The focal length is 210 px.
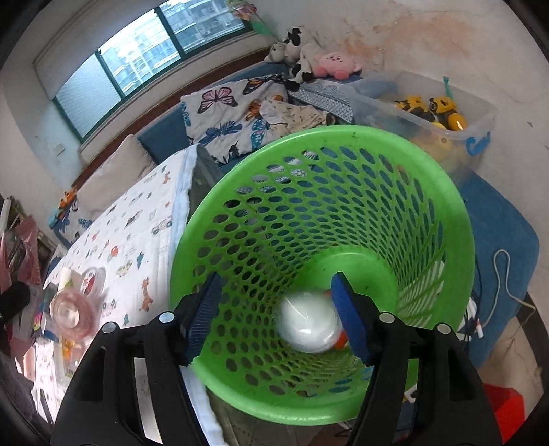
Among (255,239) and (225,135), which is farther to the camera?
(225,135)

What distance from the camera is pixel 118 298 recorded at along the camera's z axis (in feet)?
0.782

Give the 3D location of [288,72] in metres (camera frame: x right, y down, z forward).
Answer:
(0.072, -0.871, 1.021)

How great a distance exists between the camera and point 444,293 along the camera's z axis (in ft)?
0.306

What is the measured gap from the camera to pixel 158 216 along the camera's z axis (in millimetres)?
330

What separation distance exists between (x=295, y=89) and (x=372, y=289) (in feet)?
3.521

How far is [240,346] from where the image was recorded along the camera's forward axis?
7.40 inches

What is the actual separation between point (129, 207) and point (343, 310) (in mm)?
514

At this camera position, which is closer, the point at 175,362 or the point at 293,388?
the point at 175,362

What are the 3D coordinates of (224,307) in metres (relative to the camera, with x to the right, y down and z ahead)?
(-0.059, 0.098, 0.224)

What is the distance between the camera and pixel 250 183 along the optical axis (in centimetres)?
25.7

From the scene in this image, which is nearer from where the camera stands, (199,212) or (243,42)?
(199,212)

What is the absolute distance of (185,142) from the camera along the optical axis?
1094mm

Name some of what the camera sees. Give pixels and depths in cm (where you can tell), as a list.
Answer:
- basket (343, 144): 20.9 cm
- clear plastic dome lid (307, 326)
- blue mat (501, 233)
- clear toy bin (446, 113)
- white cord (506, 284)

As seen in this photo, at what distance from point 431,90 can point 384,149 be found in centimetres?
62.3

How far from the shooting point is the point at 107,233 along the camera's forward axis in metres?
0.392

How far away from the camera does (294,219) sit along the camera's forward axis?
1.038ft

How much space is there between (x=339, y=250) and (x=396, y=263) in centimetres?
12.3
